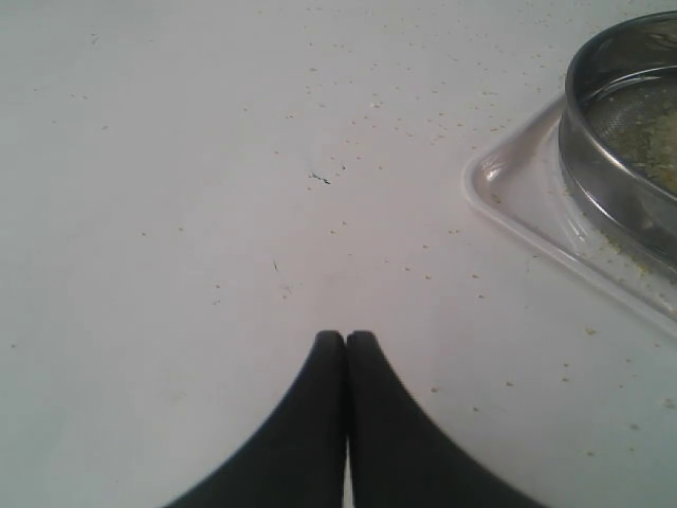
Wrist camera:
Input: Tell me which of the spot at pixel (x=333, y=352) and the spot at pixel (x=198, y=174) sits nearer to the lens.
Output: spot at pixel (x=333, y=352)
Input: Compare the depth of the spot at pixel (x=178, y=410) and the spot at pixel (x=234, y=276). Which is farther?
Output: spot at pixel (x=234, y=276)
Input: Give me the direct distance from the spot at pixel (x=20, y=191) to the spot at pixel (x=198, y=174). Use m.
Output: 0.105
